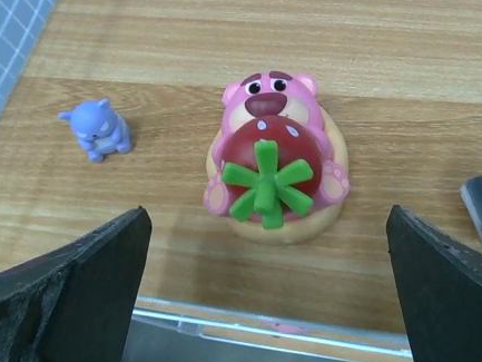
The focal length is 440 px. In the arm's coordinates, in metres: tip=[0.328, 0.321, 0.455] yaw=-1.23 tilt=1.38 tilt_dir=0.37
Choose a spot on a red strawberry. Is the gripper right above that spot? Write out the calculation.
Red strawberry: pixel (271, 160)
Spot straight below the gripper: (268, 217)
Gap right in the picture ≈ 0.006 m
Gap up in the picture ≈ 0.003 m
Picture right, in the arm's axes = (cos(yaw), sin(yaw)) = (cos(-1.23), sin(-1.23)) = (0.334, -0.942)
Picture up, in the arm's axes = (-sin(yaw), cos(yaw)) = (0.942, 0.334)
Move = gap right × picture right + gap up × picture up = 0.006 × (0.334, -0.942) + 0.003 × (0.942, 0.334) = (0.005, -0.005) m
New position = tip + move = (0.328, 0.321) + (0.005, -0.005) = (0.333, 0.316) m
Distance to move = √(0.005² + (-0.005)²) = 0.007 m
Lined up (within 0.02 m)? 0.007 < 0.02, so yes
